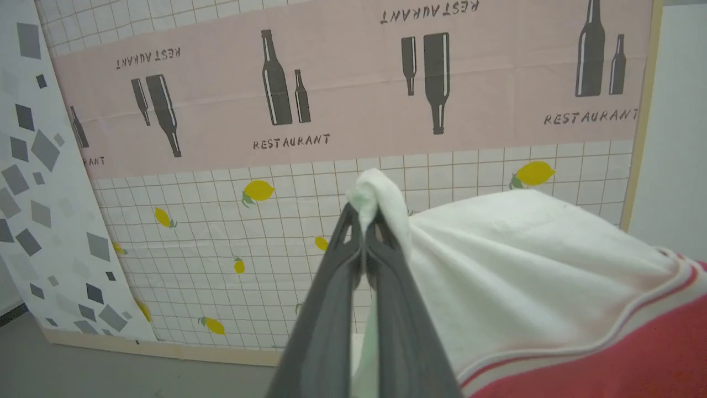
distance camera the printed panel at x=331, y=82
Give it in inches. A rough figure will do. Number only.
21

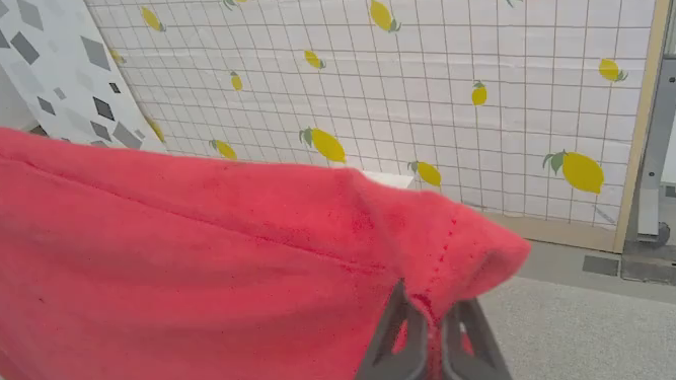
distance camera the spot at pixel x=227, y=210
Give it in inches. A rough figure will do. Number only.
6

